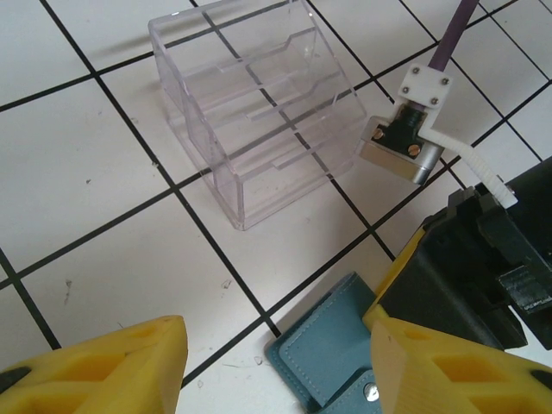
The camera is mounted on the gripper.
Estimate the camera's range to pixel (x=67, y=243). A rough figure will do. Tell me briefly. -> Close to 20 centimetres.
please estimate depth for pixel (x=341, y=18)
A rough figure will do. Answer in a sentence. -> Its depth is about 31 centimetres.
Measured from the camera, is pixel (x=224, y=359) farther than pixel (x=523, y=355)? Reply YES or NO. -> NO
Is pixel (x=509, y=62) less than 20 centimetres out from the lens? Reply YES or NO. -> NO
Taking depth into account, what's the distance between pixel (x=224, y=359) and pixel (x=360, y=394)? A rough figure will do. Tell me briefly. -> Looks like 8 centimetres.
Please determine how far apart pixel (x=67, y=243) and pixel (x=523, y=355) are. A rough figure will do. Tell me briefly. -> About 32 centimetres, straight-line.
